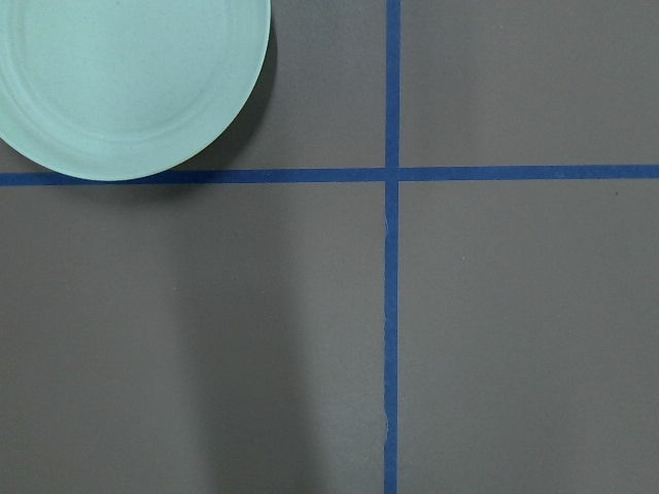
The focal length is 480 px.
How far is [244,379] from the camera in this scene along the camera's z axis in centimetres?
37.3

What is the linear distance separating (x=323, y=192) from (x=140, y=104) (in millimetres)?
150

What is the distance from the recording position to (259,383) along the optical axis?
37.3 centimetres

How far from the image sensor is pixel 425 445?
1.224 ft

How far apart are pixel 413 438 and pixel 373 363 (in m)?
0.07

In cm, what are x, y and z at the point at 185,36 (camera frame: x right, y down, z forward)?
(-10.5, -15.2, 34.6)

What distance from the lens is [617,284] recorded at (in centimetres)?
35.7

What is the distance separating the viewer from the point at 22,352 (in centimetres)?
37.7

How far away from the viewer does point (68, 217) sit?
1.202 ft

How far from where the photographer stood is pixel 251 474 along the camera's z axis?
1.247ft

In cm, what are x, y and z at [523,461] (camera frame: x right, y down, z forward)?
(15.2, 17.0, 37.2)

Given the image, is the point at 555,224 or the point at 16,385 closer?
the point at 555,224

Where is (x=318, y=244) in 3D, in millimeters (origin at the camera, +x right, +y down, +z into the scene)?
(-8, -1, 362)

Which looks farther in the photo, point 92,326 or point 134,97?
point 92,326

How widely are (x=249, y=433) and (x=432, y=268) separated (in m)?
0.20

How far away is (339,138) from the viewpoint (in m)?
0.35

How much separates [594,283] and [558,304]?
3.1cm

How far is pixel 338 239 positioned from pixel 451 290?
95 mm

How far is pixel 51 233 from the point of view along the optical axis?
1.207 ft

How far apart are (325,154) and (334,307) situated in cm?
11.6

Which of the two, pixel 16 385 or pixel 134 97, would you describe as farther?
pixel 16 385
